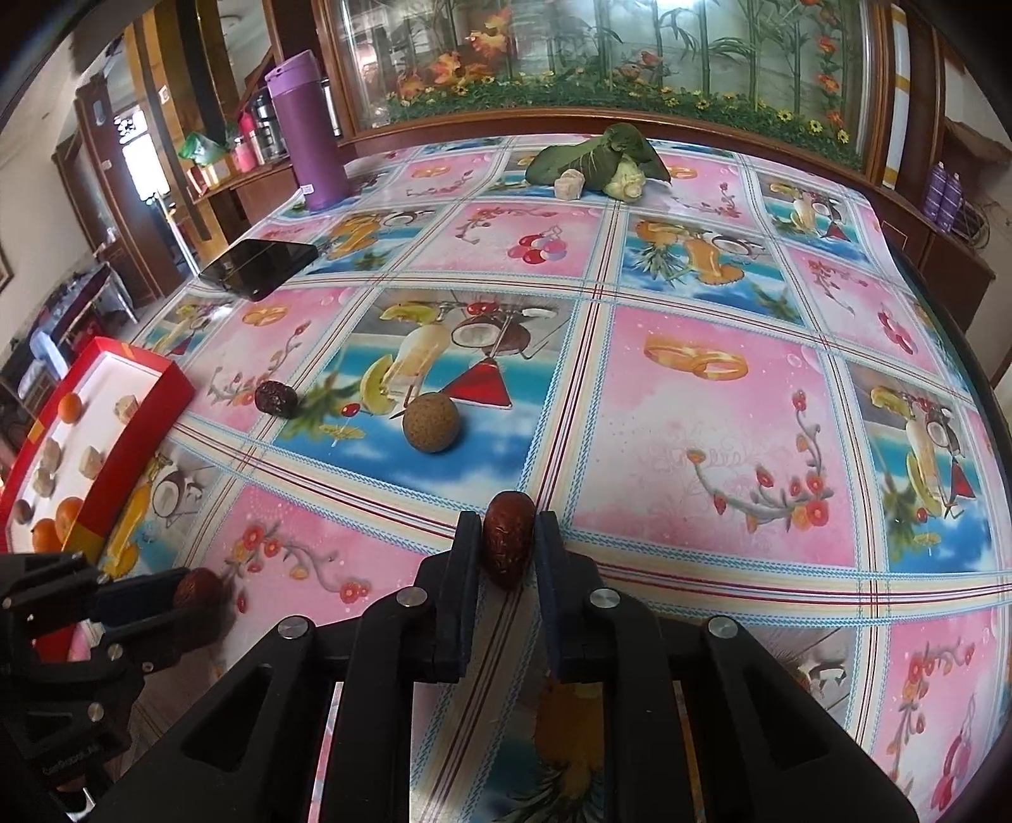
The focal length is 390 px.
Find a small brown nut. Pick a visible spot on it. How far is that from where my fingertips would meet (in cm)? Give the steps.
Where the fingertips would meet: pixel (506, 530), depth ≈ 12.9 cm
Small brown nut: pixel (507, 532), depth ≈ 11.4 cm
Ahead = object depth − fingertip depth = 11.4 − 12.9 = -1.5 cm
Right of the fingertips ≈ 0.0 cm
Down from the fingertips ≈ -0.4 cm
Distance = √(ahead² + right² + down²) = √((-1.5)² + 0.0² + (-0.4)²) = 1.6 cm
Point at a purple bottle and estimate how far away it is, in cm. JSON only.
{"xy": [300, 121], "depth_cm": 30.7}
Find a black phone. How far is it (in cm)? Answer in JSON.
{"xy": [251, 270], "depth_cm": 28.5}
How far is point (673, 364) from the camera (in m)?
0.168
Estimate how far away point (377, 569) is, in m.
0.125
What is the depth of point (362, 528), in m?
0.135
